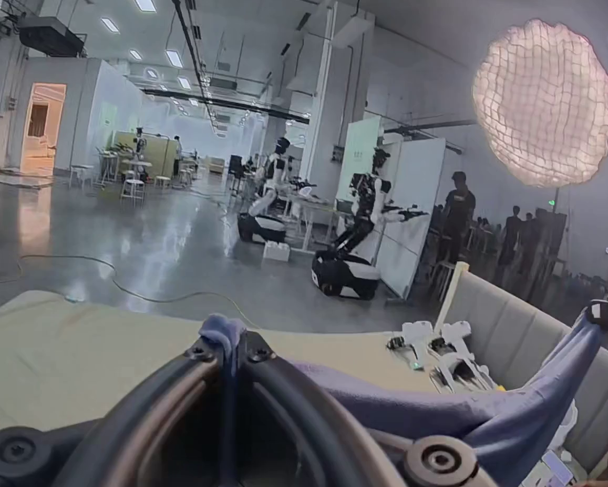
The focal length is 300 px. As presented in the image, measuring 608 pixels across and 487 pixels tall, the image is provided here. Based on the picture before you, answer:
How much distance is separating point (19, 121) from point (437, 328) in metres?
8.461

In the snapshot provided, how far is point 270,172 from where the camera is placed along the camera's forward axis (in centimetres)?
411.9

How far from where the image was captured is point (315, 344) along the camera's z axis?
3.937 feet

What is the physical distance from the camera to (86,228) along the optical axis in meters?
2.954

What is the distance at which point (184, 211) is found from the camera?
16.940 ft

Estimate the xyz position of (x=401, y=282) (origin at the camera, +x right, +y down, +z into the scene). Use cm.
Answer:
(110.6, 44.9, 329.2)

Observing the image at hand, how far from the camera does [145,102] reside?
624.5cm

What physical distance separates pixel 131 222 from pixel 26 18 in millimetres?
5278

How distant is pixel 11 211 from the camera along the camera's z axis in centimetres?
254.2

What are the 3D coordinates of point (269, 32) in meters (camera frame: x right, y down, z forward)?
(-0.662, -5.680, 6.681)

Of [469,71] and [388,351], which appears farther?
[469,71]

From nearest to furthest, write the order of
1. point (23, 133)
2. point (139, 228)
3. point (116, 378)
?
point (116, 378) < point (139, 228) < point (23, 133)

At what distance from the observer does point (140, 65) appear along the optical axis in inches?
232.29

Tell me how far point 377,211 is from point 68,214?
13.059 feet

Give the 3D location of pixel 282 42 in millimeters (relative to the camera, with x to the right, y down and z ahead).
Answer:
(-336, -5490, 6977)

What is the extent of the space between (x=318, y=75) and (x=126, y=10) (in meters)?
4.915

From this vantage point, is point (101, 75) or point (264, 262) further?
point (101, 75)

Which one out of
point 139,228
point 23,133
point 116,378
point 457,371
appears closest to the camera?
point 116,378

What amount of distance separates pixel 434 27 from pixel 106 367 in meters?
7.961

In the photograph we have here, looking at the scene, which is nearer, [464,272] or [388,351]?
[388,351]

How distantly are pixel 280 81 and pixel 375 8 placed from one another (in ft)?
10.997

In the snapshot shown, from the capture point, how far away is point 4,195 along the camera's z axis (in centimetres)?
298.8

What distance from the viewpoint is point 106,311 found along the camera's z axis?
94.7cm
